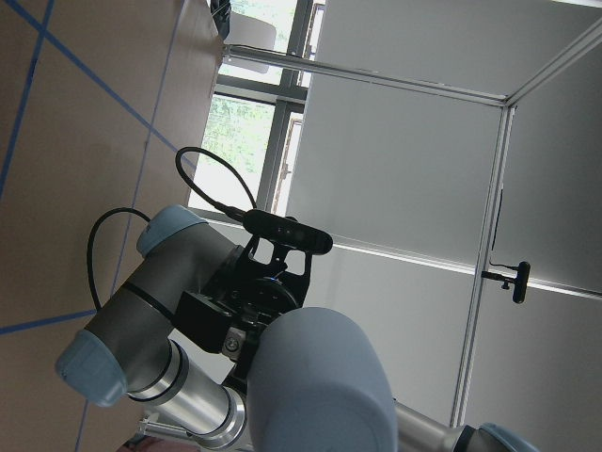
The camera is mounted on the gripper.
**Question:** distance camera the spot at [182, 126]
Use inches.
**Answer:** Approximately 44.9 in.

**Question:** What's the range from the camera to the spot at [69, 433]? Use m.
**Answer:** About 0.861 m from the camera.

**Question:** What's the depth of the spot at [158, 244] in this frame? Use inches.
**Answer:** The camera is 20.3 in from the spot at [158, 244].

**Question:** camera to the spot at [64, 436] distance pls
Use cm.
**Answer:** Somewhere near 84.6 cm.

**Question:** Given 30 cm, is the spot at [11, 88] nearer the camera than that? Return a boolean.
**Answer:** False

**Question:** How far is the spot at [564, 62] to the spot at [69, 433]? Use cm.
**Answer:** Roughly 139.8 cm in a straight line.

